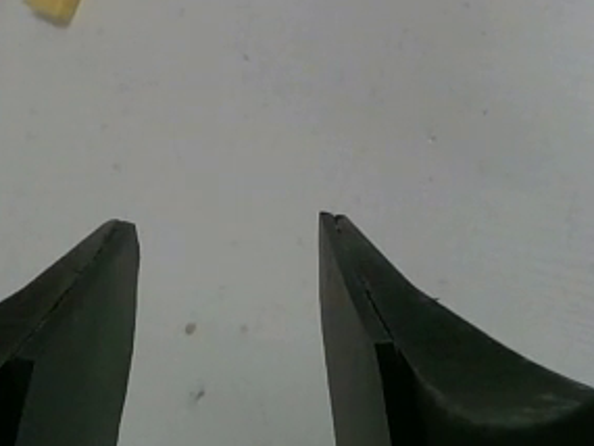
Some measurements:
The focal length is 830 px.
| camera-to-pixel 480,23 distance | 30.6 cm. |
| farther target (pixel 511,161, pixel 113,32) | Pixel 113,32. |
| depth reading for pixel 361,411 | 9.1 cm. |
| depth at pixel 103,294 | 11.3 cm. |
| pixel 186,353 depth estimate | 34.8 cm. |
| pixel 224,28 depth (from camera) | 34.7 cm. |
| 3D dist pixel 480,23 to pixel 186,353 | 17.7 cm. |
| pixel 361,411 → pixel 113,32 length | 30.9 cm. |
